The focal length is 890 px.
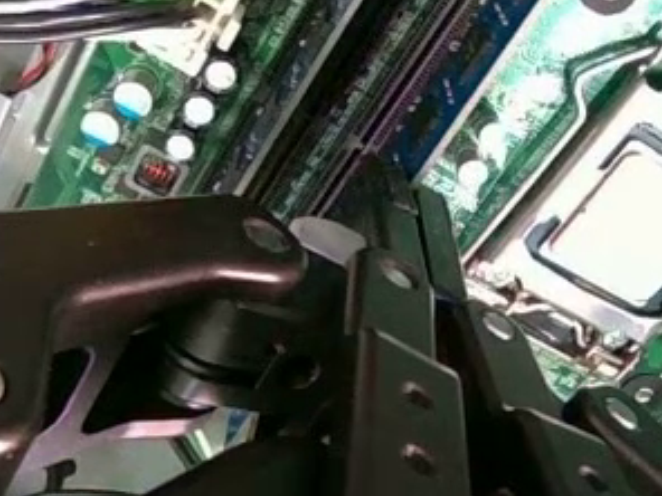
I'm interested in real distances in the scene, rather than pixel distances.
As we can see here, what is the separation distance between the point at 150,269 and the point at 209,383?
0.02 metres

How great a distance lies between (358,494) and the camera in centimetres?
7.7

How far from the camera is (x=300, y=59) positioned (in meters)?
0.17

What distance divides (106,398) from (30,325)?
3.1 centimetres

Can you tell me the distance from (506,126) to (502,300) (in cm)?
4.3

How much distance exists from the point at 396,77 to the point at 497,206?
0.127ft

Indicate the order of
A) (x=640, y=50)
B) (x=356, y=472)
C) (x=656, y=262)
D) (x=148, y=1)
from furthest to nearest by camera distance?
(x=656, y=262), (x=640, y=50), (x=148, y=1), (x=356, y=472)

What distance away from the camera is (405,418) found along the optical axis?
0.299ft

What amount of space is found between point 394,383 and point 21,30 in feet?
0.25

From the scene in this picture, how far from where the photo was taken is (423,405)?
0.317 ft

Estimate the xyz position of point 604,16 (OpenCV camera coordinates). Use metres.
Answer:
(0.054, -0.045, 0.175)

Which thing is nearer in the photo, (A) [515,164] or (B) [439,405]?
(B) [439,405]

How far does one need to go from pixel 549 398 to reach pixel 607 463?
2.0 centimetres

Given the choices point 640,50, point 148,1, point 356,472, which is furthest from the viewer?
point 640,50

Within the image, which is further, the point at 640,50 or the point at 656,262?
the point at 656,262

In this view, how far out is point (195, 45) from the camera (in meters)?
0.16

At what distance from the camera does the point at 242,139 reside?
17.7cm

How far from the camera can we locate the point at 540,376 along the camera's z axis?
12.5 centimetres

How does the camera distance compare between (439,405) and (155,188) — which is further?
(155,188)

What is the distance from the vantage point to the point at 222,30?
15.8 centimetres

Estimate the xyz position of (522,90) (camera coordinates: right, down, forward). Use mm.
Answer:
(39, -32, 183)

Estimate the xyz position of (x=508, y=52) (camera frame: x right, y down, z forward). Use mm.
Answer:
(34, -38, 172)

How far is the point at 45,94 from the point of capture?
19.4cm
